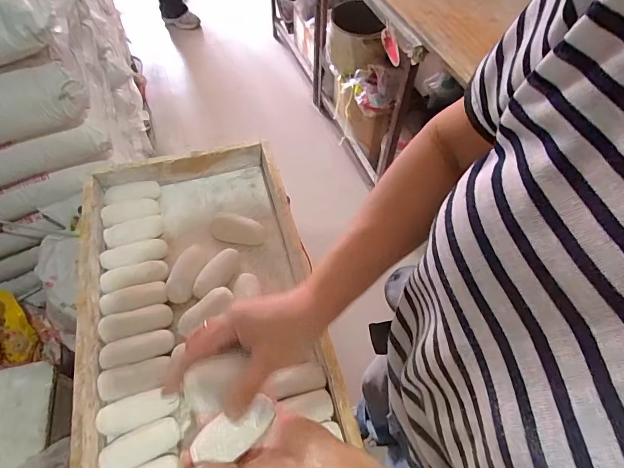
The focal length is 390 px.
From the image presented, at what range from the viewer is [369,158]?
1654 mm

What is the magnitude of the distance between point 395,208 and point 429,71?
1118 millimetres

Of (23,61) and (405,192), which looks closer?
(405,192)

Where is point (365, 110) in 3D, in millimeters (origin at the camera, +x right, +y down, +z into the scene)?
(206, -480, 1512)

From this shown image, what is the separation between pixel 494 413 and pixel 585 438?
48mm

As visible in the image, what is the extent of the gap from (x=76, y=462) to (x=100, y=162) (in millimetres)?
738

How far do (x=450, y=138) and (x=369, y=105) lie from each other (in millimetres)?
1204

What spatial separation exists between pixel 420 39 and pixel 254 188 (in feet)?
2.172

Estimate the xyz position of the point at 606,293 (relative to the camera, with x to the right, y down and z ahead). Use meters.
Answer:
(0.136, 0.027, 0.180)

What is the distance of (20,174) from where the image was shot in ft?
2.891

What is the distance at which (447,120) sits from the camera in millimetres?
365

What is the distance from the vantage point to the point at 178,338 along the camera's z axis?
0.509m

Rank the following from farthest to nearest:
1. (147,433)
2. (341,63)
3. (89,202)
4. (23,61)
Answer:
1. (341,63)
2. (23,61)
3. (89,202)
4. (147,433)

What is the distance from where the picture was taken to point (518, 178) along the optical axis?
0.225 metres

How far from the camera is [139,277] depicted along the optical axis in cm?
54.6

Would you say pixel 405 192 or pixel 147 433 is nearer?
pixel 405 192

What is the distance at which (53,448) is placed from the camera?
581 mm

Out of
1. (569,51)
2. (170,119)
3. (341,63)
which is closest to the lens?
(569,51)

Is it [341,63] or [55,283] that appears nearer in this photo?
[55,283]

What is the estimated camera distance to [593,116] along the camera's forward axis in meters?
0.192

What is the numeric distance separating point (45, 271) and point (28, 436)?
16.65 inches

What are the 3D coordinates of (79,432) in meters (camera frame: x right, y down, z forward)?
(-0.247, 0.211, 0.414)

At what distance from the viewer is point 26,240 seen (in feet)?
3.358
